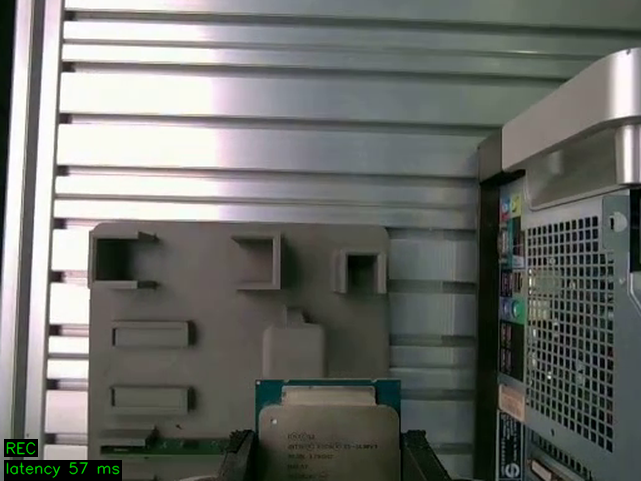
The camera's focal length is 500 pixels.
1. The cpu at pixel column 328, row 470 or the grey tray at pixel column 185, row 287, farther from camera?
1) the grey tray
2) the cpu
1) the grey tray
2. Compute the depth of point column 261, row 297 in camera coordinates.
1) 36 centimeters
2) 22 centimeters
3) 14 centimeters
1) 36 centimeters
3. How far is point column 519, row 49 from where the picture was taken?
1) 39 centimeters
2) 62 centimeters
1) 39 centimeters
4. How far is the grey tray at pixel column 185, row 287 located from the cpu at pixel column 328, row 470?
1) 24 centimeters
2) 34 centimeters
1) 24 centimeters
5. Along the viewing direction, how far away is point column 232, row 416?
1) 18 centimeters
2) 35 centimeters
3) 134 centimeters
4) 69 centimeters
2) 35 centimeters
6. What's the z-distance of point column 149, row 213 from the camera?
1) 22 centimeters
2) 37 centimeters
2) 37 centimeters
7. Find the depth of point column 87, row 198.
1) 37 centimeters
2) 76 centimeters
1) 37 centimeters
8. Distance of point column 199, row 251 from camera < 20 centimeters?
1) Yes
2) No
2) No
